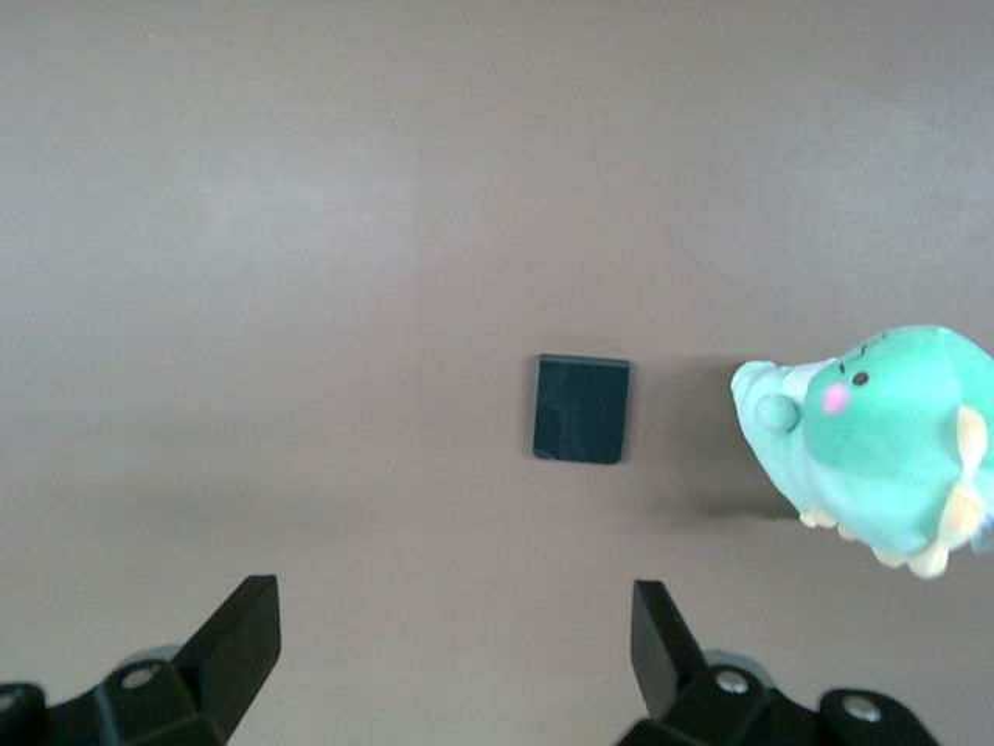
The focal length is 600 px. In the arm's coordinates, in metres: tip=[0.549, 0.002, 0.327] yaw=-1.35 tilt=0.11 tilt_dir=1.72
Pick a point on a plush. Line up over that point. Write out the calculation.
Plush: at (867, 435)
Going straight down, the gripper lands at: (527, 404)
Error right in the picture ≈ 0.185 m
Error up in the picture ≈ 0.009 m (measured parallel to the ground, though from here the point appears below the landing spot)
Picture right, in the arm's axes = (cos(yaw), sin(yaw)) = (cos(-1.35), sin(-1.35)) = (0.219, -0.976)
Picture up, in the arm's axes = (-sin(yaw), cos(yaw)) = (0.976, 0.219)
Move = error right × picture right + error up × picture up = 0.185 × (0.219, -0.976) + 0.009 × (0.976, 0.219) = (0.049, -0.179) m
Target = tip + move = (0.549, 0.002) + (0.049, -0.179) = (0.598, -0.177) m
Length of the move = √(0.049² + (-0.179)²) = 0.186 m
Already lined up (within 0.02 m)? 0.186 ≥ 0.02, so no
